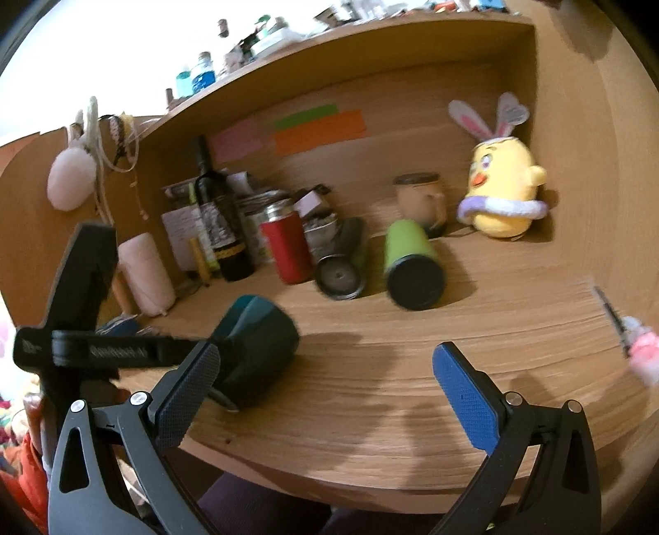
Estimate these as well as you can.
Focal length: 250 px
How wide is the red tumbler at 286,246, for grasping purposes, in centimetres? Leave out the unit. 6.0
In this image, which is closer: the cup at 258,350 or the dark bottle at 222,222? cup
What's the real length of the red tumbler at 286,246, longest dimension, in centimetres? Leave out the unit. 13.2
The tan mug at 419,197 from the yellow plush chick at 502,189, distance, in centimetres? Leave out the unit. 14.9
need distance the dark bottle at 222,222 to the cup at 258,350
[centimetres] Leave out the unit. 32.2
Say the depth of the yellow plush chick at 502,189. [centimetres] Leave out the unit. 30.3
